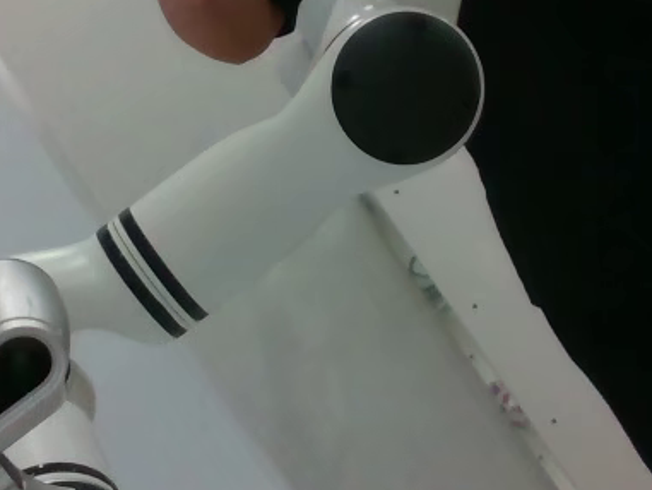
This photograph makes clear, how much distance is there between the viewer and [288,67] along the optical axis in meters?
1.932

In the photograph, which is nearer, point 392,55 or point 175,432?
point 392,55

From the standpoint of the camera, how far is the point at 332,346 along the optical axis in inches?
76.32

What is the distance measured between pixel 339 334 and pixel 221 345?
0.221 meters

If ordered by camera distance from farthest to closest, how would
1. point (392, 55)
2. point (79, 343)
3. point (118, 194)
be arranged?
point (118, 194) → point (79, 343) → point (392, 55)

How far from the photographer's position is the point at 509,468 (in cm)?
197.5

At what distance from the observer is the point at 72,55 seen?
6.162 feet

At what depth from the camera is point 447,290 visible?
74.77 inches

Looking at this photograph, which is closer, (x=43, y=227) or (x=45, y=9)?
(x=43, y=227)

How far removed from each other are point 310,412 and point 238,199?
1475 millimetres

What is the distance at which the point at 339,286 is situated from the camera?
1957 millimetres

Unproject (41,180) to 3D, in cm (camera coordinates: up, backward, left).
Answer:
(4.8, -76.6, 21.2)

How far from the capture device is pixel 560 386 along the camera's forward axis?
1.855m

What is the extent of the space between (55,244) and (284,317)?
1185 millimetres

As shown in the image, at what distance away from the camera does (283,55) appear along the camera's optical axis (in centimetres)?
193.1

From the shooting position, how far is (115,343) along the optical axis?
77.0 centimetres

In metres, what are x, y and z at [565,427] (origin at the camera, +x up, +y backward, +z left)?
(-0.320, -1.869, -0.417)

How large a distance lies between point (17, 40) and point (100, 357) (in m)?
1.257

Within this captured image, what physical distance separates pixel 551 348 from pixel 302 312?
0.447 meters

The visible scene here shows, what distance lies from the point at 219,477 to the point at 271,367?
45.03 inches

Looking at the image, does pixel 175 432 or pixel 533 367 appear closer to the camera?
pixel 175 432

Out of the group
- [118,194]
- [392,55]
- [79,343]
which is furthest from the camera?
[118,194]

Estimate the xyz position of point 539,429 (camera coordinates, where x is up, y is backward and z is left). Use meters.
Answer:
(-0.328, -1.891, -0.378)
